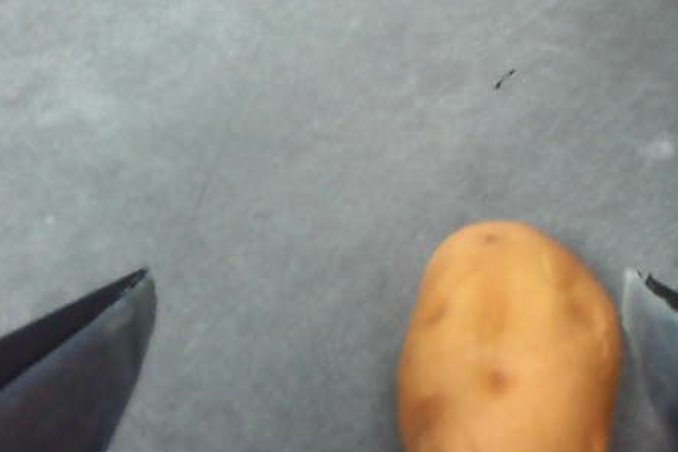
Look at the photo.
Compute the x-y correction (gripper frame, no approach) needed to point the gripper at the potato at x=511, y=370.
right by 29mm, then down by 46mm
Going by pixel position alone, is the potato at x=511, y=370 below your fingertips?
yes
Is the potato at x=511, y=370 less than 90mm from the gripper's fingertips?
yes
